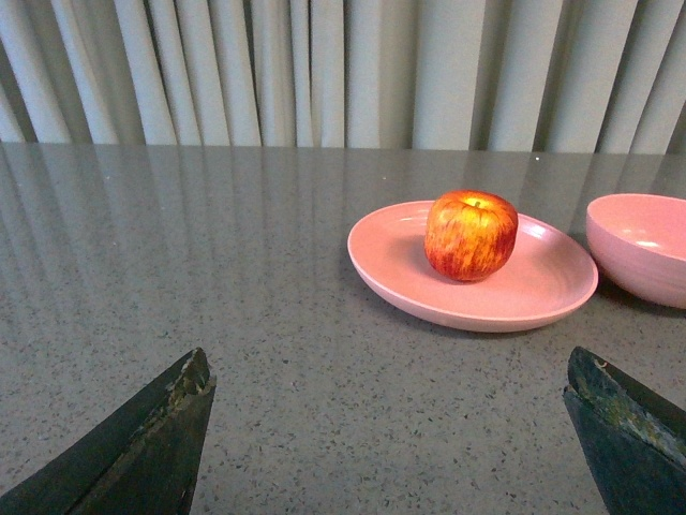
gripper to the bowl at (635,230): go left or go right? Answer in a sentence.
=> With respect to the fingers, the bowl at (635,230) is located on the right.
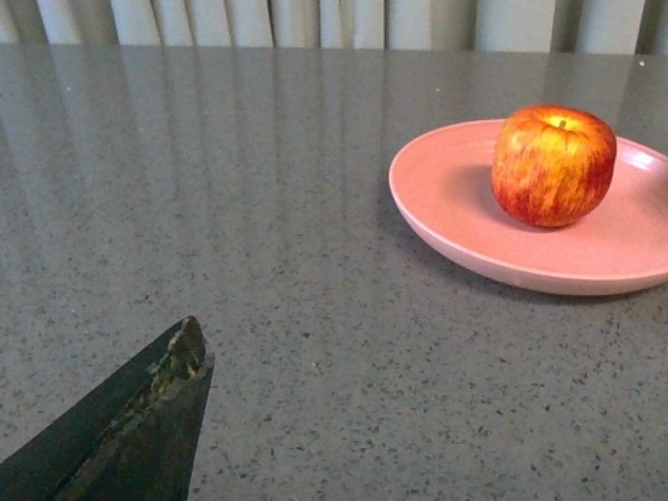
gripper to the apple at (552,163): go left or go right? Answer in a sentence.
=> With respect to the fingers, the apple at (552,163) is located on the right.
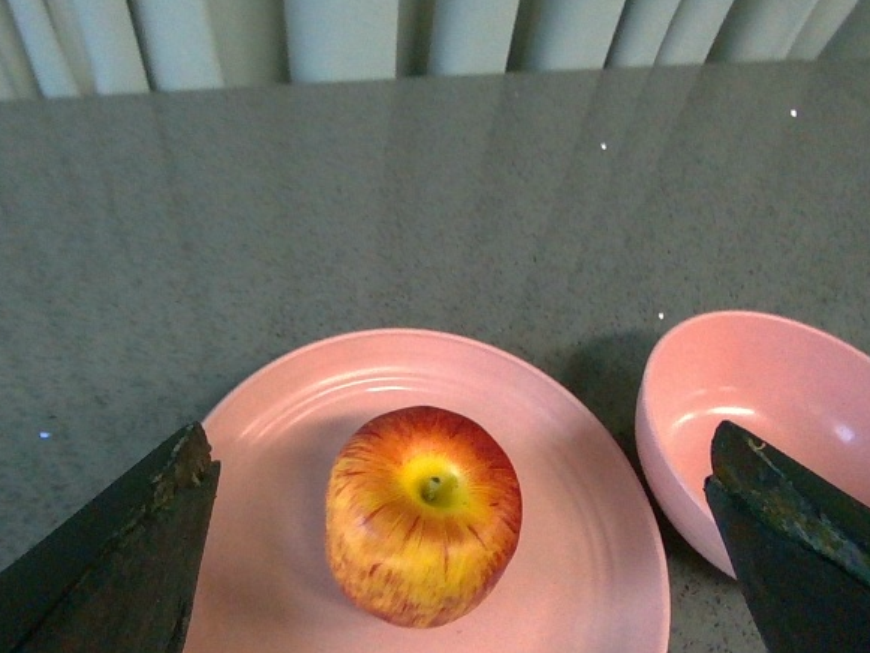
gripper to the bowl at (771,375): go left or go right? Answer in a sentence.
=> With respect to the fingers, the bowl at (771,375) is located on the right.
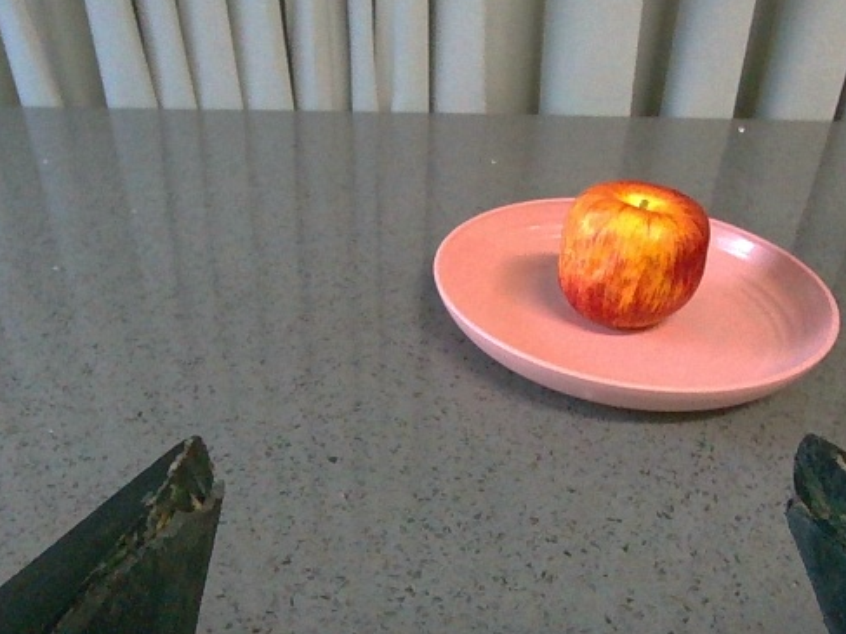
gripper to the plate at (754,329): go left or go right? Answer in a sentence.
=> With respect to the fingers, the plate at (754,329) is located on the right.
